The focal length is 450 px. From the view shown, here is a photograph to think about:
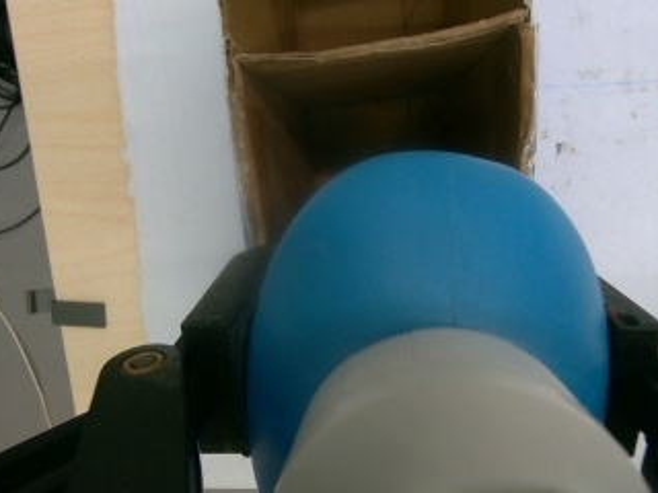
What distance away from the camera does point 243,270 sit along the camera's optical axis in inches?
3.96

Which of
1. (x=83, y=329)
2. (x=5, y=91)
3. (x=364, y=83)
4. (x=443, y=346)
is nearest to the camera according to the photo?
(x=443, y=346)

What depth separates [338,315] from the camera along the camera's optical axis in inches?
2.70

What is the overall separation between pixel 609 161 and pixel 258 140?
256mm

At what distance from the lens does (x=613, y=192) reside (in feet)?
0.975

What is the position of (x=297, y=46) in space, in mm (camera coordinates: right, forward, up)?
(-21, 298, 133)

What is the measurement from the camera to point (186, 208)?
334 millimetres

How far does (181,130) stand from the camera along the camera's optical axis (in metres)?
0.324

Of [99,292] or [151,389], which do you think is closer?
[151,389]

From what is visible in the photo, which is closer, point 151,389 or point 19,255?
point 151,389

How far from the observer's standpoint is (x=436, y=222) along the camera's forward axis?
7.1 centimetres

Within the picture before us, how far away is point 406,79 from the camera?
20.6 centimetres

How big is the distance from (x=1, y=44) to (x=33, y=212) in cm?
35.6

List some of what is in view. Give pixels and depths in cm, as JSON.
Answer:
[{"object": "blue bottle", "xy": [428, 278], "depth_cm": 6.7}]

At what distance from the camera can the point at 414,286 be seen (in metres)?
0.067

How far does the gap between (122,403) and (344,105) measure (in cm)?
26.1

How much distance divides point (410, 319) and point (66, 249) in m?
0.372

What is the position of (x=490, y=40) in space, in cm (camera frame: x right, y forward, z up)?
(5.5, 14.7, 7.0)
